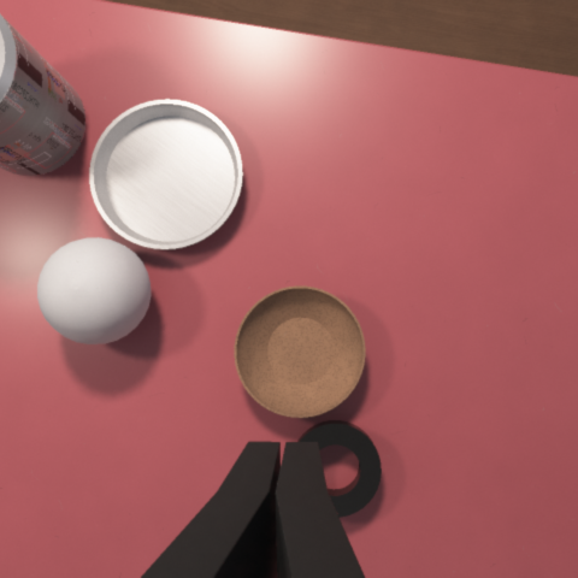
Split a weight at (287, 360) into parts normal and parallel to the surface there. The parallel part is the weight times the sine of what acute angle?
0 degrees

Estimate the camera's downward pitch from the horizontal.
85 degrees

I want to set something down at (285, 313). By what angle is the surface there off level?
33 degrees

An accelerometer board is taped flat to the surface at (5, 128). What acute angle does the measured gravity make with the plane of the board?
0 degrees

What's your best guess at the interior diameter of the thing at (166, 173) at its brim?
10 centimeters

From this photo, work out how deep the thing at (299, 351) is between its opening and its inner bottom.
2 centimeters

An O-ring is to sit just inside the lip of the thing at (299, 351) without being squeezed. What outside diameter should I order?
8 centimeters

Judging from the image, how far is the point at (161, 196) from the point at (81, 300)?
10 centimeters

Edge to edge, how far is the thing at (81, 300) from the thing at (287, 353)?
6 centimeters

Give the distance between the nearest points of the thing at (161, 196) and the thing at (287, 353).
6 centimeters

